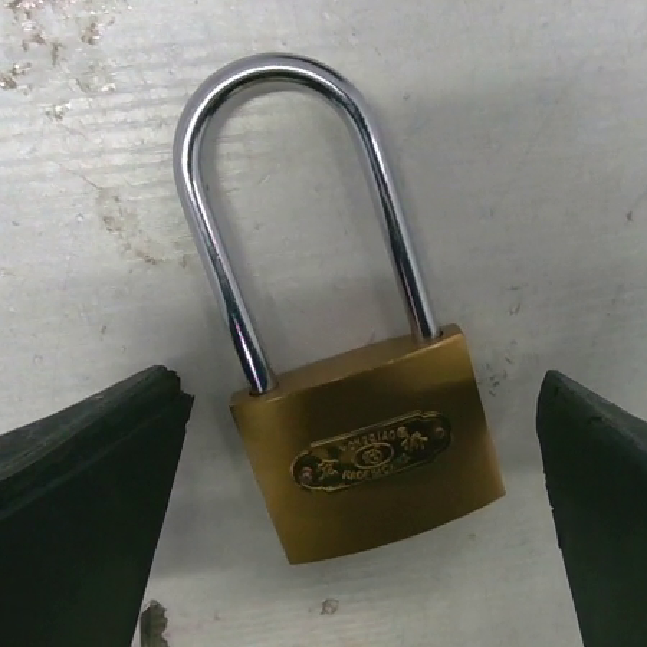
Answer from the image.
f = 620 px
If the shackle seen at x=263, y=68 and the brass padlock seen at x=364, y=432 were accidentally swapped, on which side of the brass padlock seen at x=364, y=432 would the shackle seen at x=263, y=68 then be, left or right?
[A] right
[B] left
A
If the photo were flipped upside down, which of the brass padlock seen at x=364, y=432 or the shackle seen at x=263, y=68 would end up nearer the top edge?
[A] the shackle
[B] the brass padlock
B
If a robot correctly reported which side of the shackle seen at x=263, y=68 the brass padlock seen at x=364, y=432 is on, what did it report, right or left?
[A] right
[B] left
A
Treated as a south-up map, would the shackle seen at x=263, y=68 lie to the south of the brass padlock seen at x=364, y=432?
[A] yes
[B] no
A
